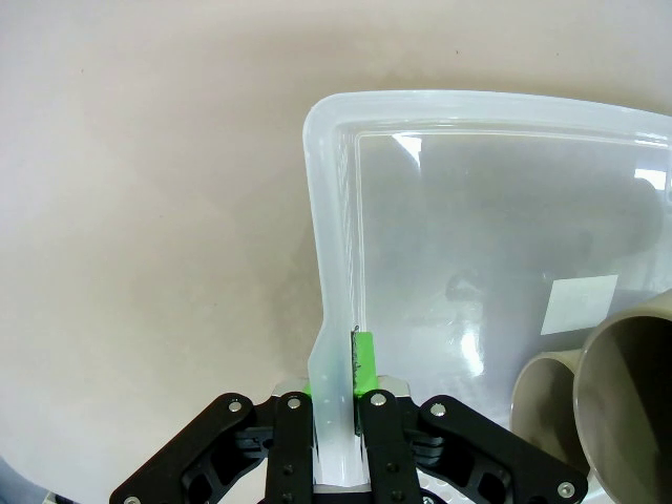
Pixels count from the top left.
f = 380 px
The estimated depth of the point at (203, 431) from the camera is 0.090 meters.
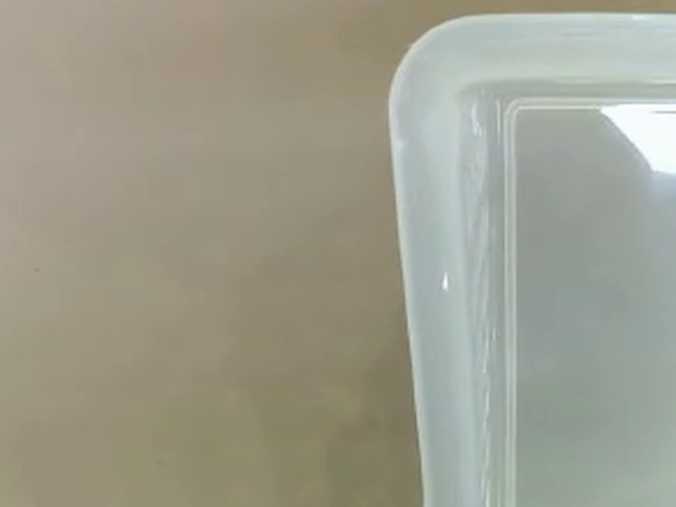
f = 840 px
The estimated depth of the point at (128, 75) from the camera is 0.169 meters.
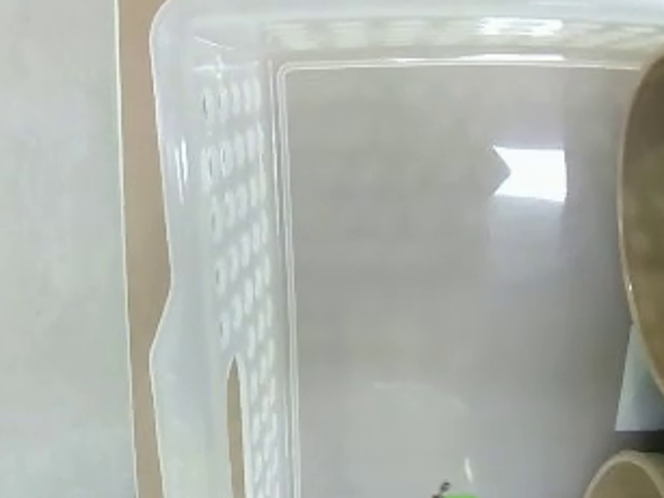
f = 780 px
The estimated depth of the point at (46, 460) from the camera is 1.244 meters.
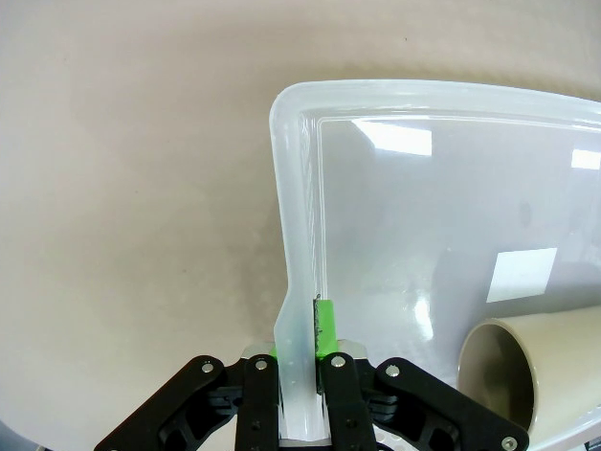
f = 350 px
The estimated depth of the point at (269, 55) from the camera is 0.149 meters.
